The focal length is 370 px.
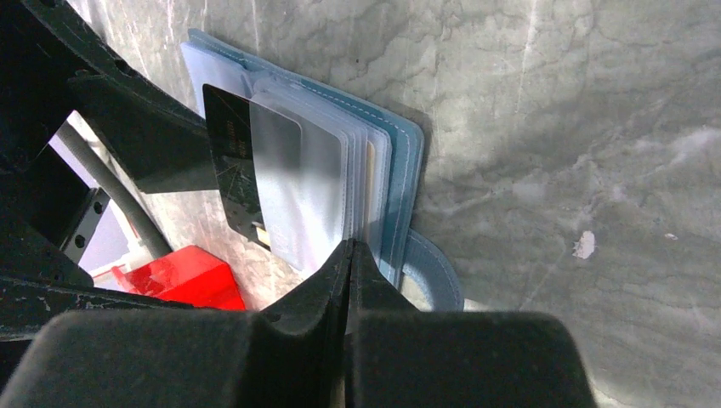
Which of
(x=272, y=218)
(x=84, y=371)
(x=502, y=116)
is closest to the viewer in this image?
(x=84, y=371)

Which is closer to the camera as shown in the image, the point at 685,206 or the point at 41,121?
the point at 685,206

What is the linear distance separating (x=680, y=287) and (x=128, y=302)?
142mm

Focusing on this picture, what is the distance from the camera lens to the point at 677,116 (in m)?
0.071

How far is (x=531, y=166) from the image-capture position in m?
0.096

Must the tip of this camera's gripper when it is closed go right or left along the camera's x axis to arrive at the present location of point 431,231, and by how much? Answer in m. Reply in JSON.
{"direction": "right", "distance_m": 0.029}

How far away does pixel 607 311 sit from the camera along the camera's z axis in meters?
0.096

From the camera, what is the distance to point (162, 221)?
499 mm

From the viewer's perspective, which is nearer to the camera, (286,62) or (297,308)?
(297,308)

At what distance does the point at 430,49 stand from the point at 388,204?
0.180 ft

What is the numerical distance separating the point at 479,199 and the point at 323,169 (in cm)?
6.0

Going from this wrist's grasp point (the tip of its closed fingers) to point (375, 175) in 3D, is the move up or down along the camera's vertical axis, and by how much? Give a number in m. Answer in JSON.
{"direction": "up", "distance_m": 0.028}

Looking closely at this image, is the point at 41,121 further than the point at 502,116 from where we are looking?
Yes

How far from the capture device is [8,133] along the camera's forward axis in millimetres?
129

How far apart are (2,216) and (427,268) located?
0.148m

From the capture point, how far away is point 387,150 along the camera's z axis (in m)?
0.124

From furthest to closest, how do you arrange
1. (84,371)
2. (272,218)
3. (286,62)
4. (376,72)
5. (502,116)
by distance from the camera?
(272,218) → (286,62) → (376,72) → (502,116) → (84,371)

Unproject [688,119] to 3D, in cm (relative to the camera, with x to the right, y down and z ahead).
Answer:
(6.2, -1.6, 7.0)

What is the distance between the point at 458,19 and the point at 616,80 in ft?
0.135

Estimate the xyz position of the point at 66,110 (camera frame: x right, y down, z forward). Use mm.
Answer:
(-127, -39, 154)

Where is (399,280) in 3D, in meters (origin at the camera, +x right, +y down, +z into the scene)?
(0.013, 0.032, 0.150)

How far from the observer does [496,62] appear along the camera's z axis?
0.304 ft

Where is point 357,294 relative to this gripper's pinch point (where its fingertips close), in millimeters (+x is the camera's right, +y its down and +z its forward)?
(3, 3, -61)

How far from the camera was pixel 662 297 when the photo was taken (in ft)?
0.278

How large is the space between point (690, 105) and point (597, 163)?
2.0 cm

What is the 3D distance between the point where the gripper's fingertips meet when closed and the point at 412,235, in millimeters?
26

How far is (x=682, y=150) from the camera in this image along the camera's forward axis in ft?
0.238
